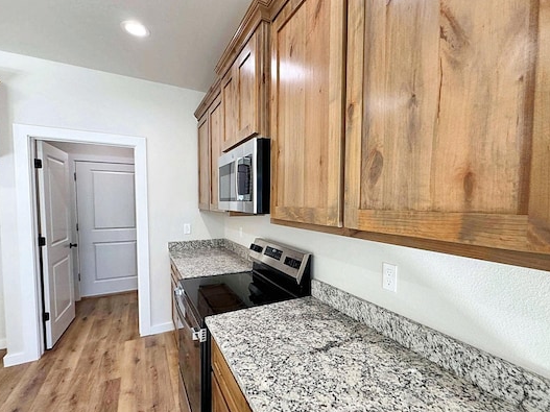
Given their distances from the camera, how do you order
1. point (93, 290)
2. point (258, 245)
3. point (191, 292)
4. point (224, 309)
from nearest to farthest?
point (224, 309) → point (191, 292) → point (258, 245) → point (93, 290)

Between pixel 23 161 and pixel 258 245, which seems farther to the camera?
pixel 23 161

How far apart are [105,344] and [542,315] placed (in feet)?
11.2

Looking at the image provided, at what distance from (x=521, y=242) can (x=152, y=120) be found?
10.3 ft

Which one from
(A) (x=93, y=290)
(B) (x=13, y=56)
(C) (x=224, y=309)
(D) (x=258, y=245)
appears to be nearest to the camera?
(C) (x=224, y=309)

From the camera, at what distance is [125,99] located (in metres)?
2.81

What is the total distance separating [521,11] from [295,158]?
29.8 inches

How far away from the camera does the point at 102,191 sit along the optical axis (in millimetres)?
4292

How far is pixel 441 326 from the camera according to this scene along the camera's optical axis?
2.80 ft

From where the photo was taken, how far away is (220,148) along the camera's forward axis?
6.97 feet

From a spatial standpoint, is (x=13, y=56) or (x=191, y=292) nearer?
(x=191, y=292)

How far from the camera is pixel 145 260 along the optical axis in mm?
2906

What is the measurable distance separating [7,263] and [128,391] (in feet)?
5.07

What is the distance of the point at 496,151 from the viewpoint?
457 mm

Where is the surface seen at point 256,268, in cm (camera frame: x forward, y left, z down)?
(201, 13, 47)

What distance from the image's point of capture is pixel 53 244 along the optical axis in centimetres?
288

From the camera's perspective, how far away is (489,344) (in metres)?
0.73

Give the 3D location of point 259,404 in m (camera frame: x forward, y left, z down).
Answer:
(0.71, 0.04, 0.53)

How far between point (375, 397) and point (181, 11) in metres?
2.21

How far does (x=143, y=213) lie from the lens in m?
2.90

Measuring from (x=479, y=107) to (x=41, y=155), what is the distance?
3.34m

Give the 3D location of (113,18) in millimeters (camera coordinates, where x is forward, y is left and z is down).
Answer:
(1893, 1033, -1209)
